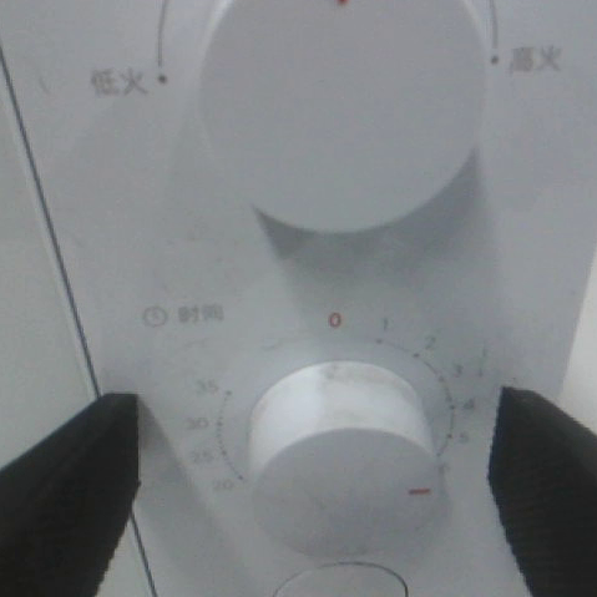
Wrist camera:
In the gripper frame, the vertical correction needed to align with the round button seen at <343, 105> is 64 millimeters up.
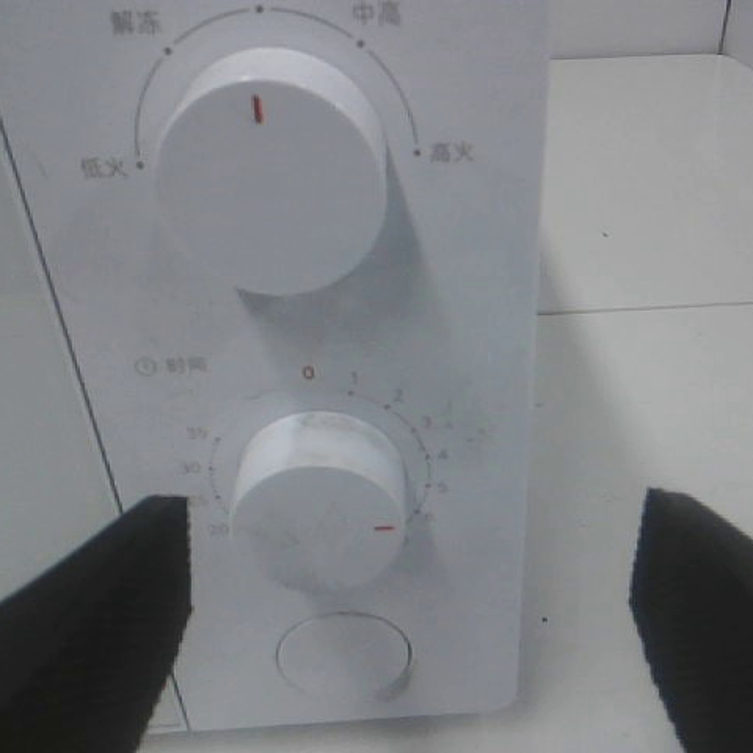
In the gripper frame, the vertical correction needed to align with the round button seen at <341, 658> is 80 millimeters down.
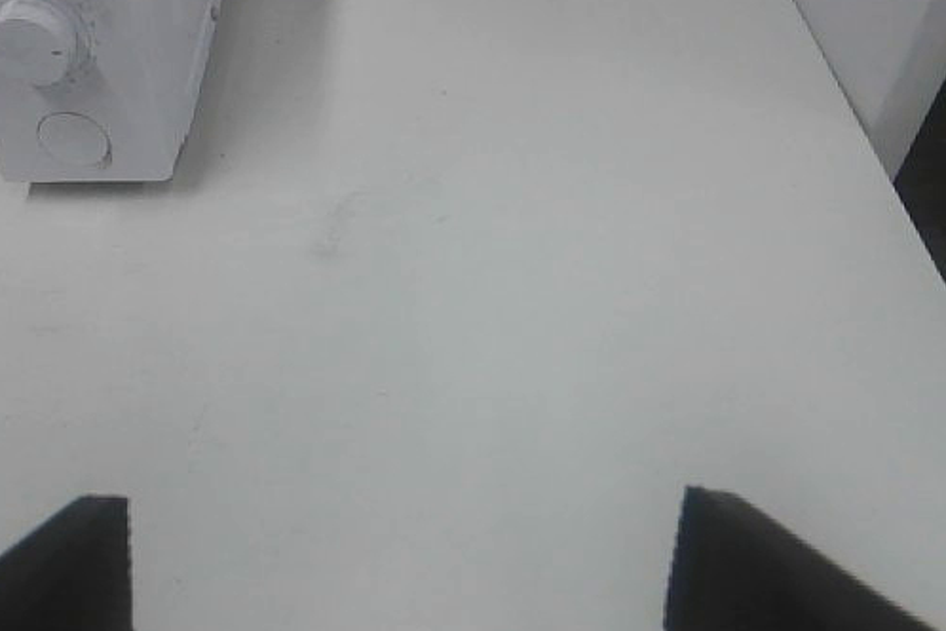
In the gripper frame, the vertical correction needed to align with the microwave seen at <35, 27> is 40 millimeters up.
